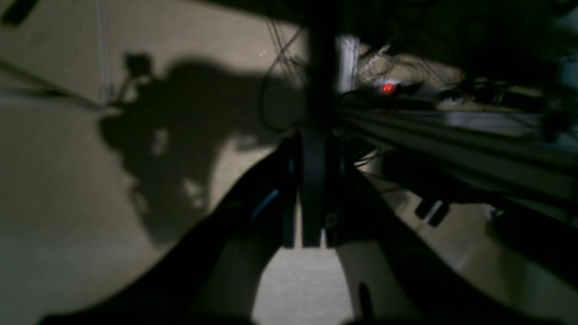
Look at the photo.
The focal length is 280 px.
depth to the surface at (40, 269):
71.7cm
depth to the surface at (337, 46):
69.4cm
depth to the surface at (25, 63):
59.6cm
depth to the surface at (134, 24):
63.3cm
depth to the surface at (282, 19):
67.0cm
depth to the surface at (40, 31):
58.7cm
viewer distance to the surface at (18, 146):
65.2cm
